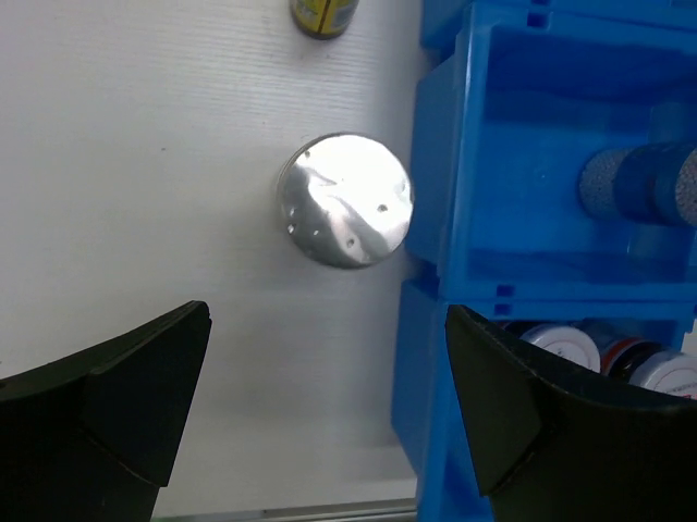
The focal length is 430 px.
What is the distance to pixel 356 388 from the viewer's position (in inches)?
14.04

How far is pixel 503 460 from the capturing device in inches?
3.74

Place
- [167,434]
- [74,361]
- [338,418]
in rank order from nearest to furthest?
1. [74,361]
2. [167,434]
3. [338,418]

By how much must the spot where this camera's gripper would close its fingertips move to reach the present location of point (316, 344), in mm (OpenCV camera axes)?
(-14, 47, 194)

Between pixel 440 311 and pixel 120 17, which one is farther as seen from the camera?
pixel 120 17

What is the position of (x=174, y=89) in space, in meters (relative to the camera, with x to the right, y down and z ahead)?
(-0.114, -0.121, 0.292)

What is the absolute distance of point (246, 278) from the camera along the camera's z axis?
0.324m

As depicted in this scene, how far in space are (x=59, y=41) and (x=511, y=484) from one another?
34.5cm

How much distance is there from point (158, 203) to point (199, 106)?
0.075 metres

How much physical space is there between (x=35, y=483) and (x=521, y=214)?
0.352 m

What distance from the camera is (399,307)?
35.0cm

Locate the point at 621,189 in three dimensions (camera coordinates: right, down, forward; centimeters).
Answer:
(20.5, -5.5, 30.9)

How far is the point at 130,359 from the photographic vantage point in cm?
9.7

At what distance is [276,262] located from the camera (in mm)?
326

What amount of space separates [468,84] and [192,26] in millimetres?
193

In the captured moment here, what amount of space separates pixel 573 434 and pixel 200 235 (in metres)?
0.287

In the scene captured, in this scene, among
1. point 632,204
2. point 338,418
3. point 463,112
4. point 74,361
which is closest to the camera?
point 74,361

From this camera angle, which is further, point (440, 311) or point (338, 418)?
point (338, 418)

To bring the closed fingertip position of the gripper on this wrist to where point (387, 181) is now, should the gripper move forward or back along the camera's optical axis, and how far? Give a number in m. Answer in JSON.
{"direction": "forward", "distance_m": 0.027}

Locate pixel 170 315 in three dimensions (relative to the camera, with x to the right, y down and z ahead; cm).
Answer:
(-5.1, 1.5, 12.9)

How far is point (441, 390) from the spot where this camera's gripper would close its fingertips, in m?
0.131

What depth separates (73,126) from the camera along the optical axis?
285 millimetres

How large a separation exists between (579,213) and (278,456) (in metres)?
0.326

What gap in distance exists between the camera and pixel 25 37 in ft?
0.889

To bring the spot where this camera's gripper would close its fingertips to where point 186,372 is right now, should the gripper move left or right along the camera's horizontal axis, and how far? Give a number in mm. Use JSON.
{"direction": "left", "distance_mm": 42}

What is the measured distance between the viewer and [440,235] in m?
0.256
